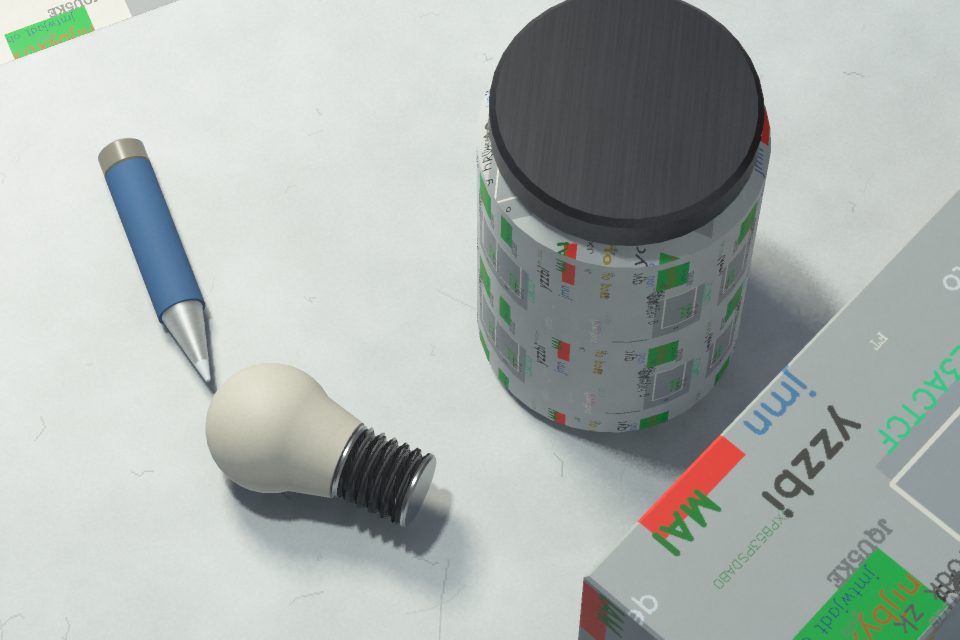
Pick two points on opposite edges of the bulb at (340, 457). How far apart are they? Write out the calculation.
Real span ≈ 7.4 cm
Edges: (211, 402), (426, 494)
Apparent span = √((426 − 211)² + (494 − 402)²) = 234 px
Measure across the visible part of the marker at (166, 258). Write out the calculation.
Real span ≈ 1.6 cm
Edges: (139, 269), (184, 252)
Apparent span = √((184 − 139)² + (269 − 252)²) = 48 px
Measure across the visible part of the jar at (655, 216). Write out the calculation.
Real span ≈ 8.5 cm
Edges: (477, 216), (758, 216)
Apparent span = 758 − 477 = 281 px
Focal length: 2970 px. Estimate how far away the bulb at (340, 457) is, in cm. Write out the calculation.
Distance from the camera = focal length × real span / apparent span = 2970 × 7.4 / 234 = 93.9 cm
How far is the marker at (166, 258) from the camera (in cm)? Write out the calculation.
Distance from the camera = focal length × real span / apparent span = 2970 × 1.6 / 48 = 99.0 cm
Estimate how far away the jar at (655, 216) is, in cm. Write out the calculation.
Distance from the camera = focal length × real span / apparent span = 2970 × 8.5 / 281 = 89.8 cm
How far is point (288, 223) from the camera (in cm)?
101.3
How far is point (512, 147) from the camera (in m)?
0.861
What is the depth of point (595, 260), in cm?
86.6
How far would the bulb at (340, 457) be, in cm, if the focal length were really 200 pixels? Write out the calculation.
Distance from the camera = focal length × real span / apparent span = 200 × 7.4 / 234 = 6.3 cm
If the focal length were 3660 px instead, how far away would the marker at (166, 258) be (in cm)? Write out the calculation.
Distance from the camera = focal length × real span / apparent span = 3660 × 1.6 / 48 = 122.0 cm
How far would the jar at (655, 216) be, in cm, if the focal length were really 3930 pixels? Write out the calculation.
Distance from the camera = focal length × real span / apparent span = 3930 × 8.5 / 281 = 118.9 cm
